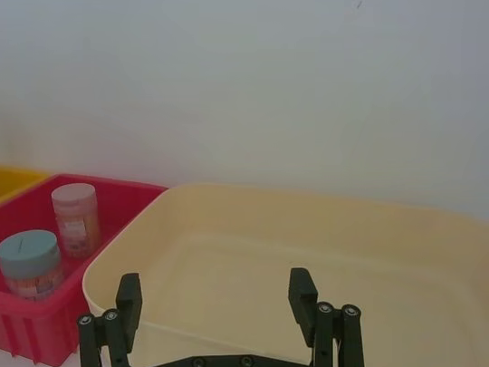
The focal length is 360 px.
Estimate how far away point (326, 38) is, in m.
0.38
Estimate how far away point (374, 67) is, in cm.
37.8
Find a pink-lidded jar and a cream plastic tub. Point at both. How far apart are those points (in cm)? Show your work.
Pink-lidded jar: at (73, 198), depth: about 40.6 cm
Cream plastic tub: at (214, 250), depth: about 46.1 cm
Gap across the image: about 17.5 cm
Depth gap = 46.1 - 40.6 = 5.5 cm
Total distance = sqrt(gap across the image^2 + depth gap^2) = sqrt(17.5^2 + 5.5^2) = 18.3 cm
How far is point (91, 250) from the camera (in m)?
0.44
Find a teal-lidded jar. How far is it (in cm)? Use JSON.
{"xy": [29, 255], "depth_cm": 30.3}
